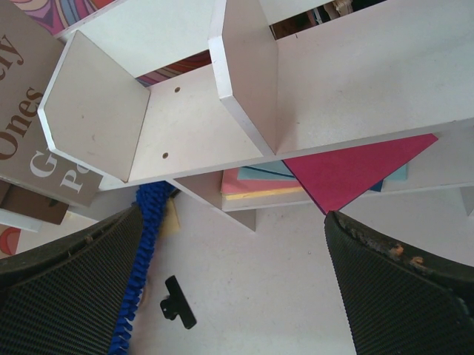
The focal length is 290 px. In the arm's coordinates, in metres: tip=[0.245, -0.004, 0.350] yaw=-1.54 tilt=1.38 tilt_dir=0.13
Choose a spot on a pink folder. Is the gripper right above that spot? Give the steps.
Pink folder: at (335, 177)
Where the gripper would land: (291, 256)
Offset right in the picture ≈ 0.030 m
Offset up in the picture ≈ 0.115 m
Picture right, in the arm's axes = (cos(yaw), sin(yaw)) = (cos(-1.54), sin(-1.54)) = (0.031, -1.000)
Picture up, in the arm's axes = (-sin(yaw), cos(yaw)) = (1.000, 0.031)
Move = offset right × picture right + offset up × picture up = 0.030 × (0.031, -1.000) + 0.115 × (1.000, 0.031) = (0.116, -0.026) m
Target = tip + move = (0.245, -0.004) + (0.116, -0.026) = (0.361, -0.030) m
Distance to move = √(0.116² + (-0.026)²) = 0.119 m
Lined up (within 0.02 m)? 0.119 ≥ 0.02, so no
